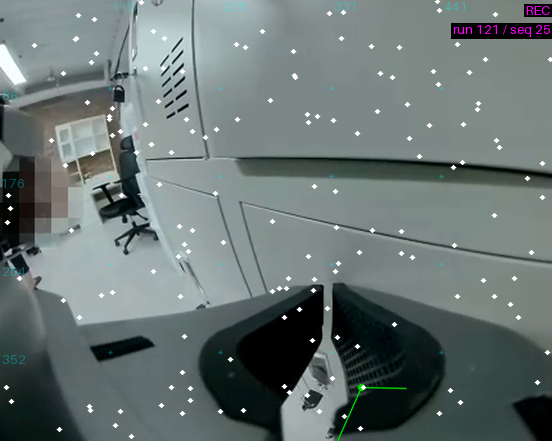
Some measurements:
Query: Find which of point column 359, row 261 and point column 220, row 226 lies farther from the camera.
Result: point column 220, row 226
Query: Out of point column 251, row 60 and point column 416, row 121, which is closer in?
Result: point column 416, row 121
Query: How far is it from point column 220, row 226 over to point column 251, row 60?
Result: 13.0 cm
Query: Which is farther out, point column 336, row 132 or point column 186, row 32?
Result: point column 186, row 32
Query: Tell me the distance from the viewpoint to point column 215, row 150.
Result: 12.4 cm
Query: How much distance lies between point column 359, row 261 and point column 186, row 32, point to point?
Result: 19.2 cm
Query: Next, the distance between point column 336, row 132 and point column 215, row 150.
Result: 8.9 cm
